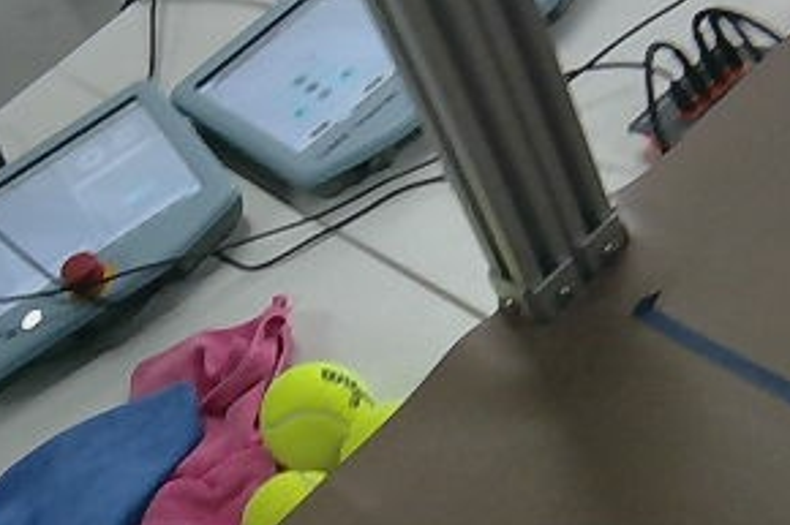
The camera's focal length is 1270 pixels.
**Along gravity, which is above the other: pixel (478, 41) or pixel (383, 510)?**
Pixel (478, 41)

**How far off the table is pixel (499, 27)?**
About 16.2 cm

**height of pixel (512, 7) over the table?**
About 16.7 cm

